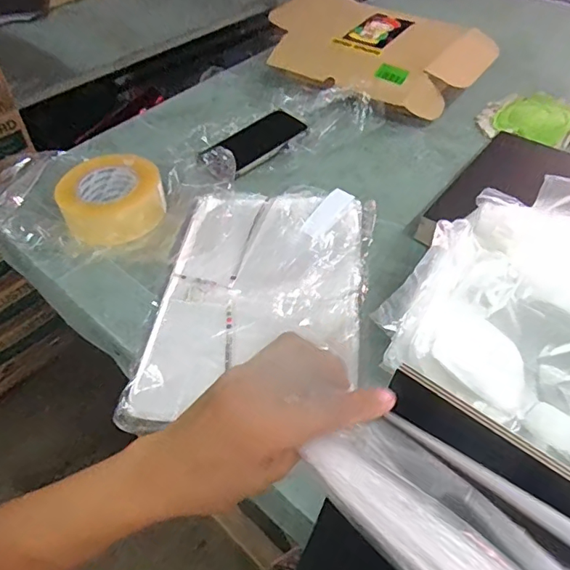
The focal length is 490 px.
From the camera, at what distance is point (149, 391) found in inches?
18.88

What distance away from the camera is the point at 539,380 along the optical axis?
44.5 centimetres

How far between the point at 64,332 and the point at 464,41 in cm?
134.3

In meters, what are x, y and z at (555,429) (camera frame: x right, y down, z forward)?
(0.229, 0.122, 0.423)

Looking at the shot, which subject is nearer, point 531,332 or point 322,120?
point 531,332

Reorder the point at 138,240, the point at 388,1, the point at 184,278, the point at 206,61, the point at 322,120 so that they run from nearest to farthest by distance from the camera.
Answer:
1. the point at 184,278
2. the point at 138,240
3. the point at 322,120
4. the point at 388,1
5. the point at 206,61

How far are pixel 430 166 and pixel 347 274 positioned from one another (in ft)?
0.92

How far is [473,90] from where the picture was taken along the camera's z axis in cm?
84.7

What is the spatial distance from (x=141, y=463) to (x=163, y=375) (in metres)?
0.23

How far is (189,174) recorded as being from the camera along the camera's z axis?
71.5 centimetres

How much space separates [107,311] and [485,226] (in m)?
0.42

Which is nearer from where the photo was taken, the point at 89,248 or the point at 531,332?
the point at 531,332

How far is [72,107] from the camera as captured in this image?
52.33 inches

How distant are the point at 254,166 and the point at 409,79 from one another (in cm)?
28.4

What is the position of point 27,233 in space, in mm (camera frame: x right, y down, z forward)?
(-340, -68, 642)

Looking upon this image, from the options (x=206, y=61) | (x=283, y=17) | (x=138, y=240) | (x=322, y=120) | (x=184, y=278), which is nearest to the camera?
(x=184, y=278)

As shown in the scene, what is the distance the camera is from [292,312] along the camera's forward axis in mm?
509

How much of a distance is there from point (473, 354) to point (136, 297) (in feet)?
1.22

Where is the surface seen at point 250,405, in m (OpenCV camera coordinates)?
(-0.017, 0.060, 0.244)

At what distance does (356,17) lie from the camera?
2.913 feet

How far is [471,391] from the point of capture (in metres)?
0.45

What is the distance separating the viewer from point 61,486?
11.53 inches

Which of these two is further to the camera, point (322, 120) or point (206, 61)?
point (206, 61)
